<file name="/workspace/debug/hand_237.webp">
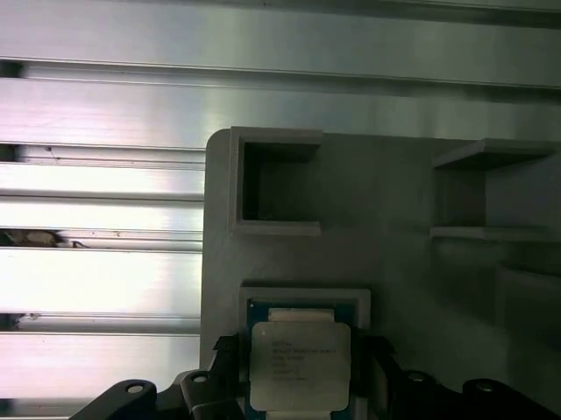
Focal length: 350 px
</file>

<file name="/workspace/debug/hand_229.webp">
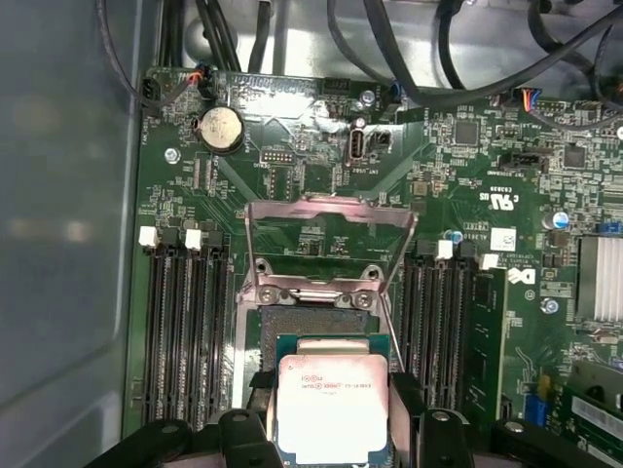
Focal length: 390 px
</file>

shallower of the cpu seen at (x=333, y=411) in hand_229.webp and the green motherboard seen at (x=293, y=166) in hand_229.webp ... cpu
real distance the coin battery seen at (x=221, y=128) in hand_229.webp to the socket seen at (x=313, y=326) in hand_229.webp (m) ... 0.106
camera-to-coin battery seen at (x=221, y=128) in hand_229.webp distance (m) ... 0.185
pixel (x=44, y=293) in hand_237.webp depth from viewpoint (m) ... 0.162
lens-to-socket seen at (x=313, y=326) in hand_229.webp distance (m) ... 0.187
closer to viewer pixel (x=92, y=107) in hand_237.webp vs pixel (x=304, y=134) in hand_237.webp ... pixel (x=304, y=134) in hand_237.webp
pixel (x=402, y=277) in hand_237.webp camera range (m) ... 0.165
